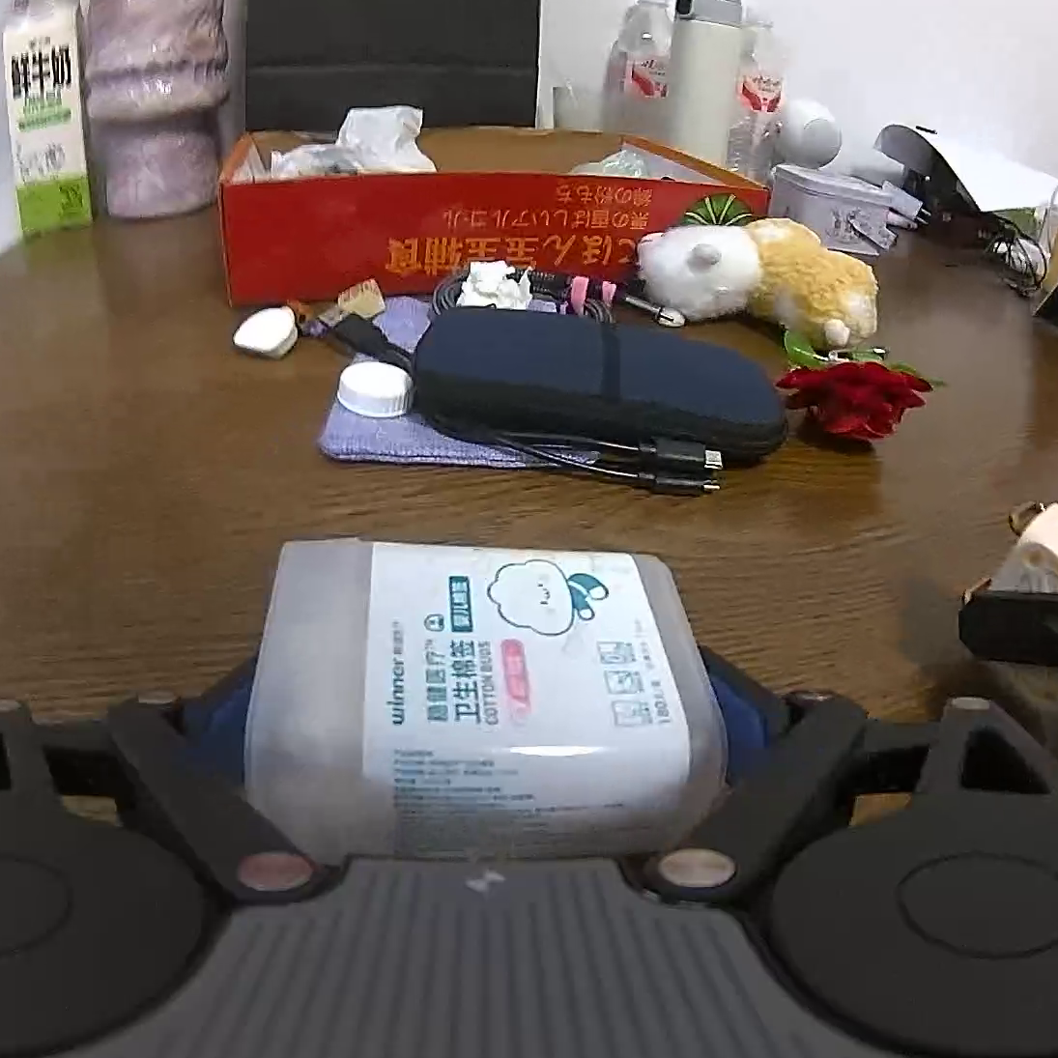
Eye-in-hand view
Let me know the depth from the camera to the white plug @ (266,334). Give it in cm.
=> 31.3 cm or so.
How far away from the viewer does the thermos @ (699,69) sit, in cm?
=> Around 54.3 cm.
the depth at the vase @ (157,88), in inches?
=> 19.0 in or so.
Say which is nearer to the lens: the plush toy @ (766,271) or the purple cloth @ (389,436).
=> Pretty sure it's the purple cloth.
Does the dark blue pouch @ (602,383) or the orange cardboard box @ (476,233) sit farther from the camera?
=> The orange cardboard box is the farther one.
